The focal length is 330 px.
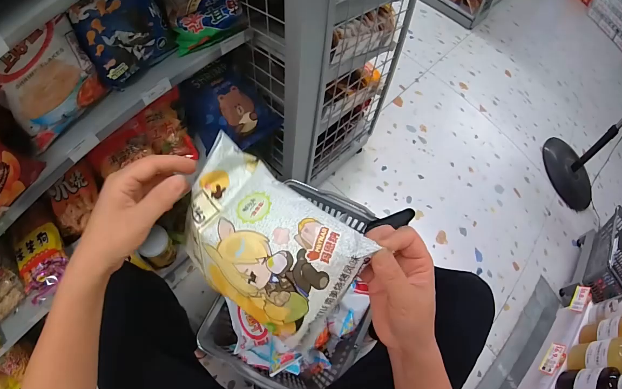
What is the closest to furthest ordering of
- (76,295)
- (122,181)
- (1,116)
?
(76,295) < (122,181) < (1,116)

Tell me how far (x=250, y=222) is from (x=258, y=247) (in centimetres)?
2.4

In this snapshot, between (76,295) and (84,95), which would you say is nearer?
(76,295)

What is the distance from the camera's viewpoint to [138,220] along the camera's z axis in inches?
10.41

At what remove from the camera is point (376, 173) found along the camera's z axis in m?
1.16

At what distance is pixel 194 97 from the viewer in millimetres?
602

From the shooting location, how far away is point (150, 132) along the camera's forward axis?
1.978ft

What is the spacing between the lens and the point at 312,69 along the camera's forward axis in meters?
0.54

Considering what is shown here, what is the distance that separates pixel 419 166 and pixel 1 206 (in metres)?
1.23

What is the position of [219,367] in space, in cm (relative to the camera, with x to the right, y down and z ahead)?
(-23.4, 47.0, 79.2)

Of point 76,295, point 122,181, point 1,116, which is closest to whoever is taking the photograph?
point 76,295

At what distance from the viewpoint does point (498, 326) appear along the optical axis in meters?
1.00

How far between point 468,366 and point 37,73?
777mm

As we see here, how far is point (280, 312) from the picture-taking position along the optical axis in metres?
0.32

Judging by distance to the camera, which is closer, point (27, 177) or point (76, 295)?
point (76, 295)

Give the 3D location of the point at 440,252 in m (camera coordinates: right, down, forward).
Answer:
(0.451, 0.184, 1.066)

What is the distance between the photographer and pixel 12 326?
438mm

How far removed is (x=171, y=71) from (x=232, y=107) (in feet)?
0.51

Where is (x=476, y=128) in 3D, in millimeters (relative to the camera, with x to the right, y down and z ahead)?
(783, -314, 1391)

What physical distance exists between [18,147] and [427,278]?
1.915 feet

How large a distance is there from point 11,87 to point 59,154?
0.14 meters

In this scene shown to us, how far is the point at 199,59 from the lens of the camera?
511mm
